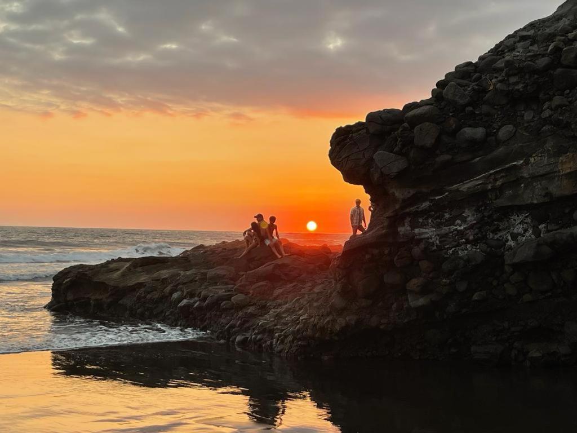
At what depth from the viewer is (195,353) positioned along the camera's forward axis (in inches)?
498

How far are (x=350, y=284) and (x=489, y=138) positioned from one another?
171 inches

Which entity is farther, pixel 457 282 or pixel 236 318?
pixel 236 318

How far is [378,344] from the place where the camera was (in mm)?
12258

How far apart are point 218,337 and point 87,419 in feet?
24.5

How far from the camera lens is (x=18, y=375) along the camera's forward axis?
9.84 m

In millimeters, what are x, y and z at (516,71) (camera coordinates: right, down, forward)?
(4471, -2835, 10695)

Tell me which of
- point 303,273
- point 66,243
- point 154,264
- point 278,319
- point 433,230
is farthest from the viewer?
point 66,243

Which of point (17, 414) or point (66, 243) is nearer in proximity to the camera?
point (17, 414)

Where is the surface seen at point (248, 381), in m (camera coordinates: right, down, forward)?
(-0.73, 3.01, 9.93)

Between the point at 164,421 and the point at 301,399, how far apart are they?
2430 millimetres

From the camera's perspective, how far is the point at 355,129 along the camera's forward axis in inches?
488

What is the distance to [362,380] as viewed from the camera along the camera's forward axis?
397 inches

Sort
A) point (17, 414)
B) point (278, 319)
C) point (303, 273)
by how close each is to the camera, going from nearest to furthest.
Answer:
point (17, 414) → point (278, 319) → point (303, 273)

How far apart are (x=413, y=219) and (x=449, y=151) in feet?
5.30

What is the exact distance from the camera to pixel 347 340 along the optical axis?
12.3 metres

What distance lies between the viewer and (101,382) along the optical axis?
9469 millimetres

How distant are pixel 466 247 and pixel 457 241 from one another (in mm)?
199

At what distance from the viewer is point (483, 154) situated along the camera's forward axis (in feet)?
35.9

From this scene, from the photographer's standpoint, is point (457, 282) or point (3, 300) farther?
point (3, 300)

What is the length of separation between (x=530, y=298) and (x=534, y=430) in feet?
13.2

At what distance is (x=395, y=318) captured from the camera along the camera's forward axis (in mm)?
11766

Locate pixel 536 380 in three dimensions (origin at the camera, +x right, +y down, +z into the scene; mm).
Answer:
(4495, 2975, 9875)
